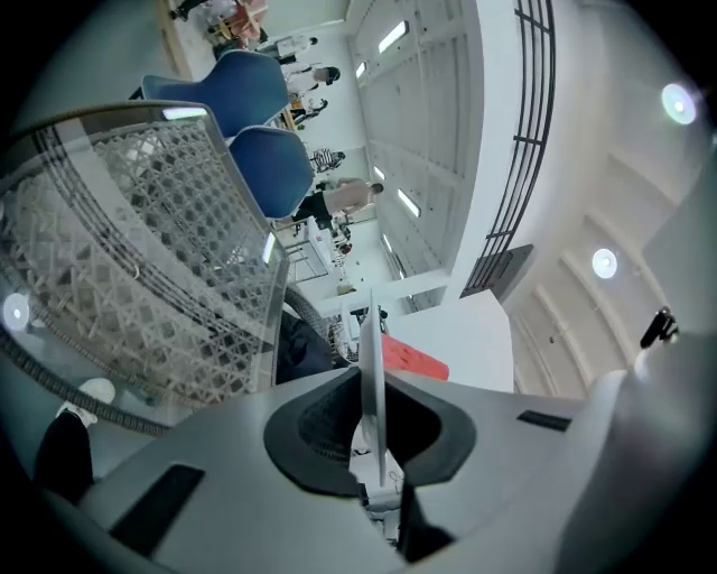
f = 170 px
[request] From the camera's point of view, is the surface at (x=376, y=278) more than 2.6 metres away?
[reply] Yes.
[request] Distance of the surface at (x=447, y=169) from the lens in metres?
[reply] About 2.08 metres.
[request] Find the distance between the surface at (x=234, y=260) and the camera. Measure in metres.
[reply] About 0.35 metres.
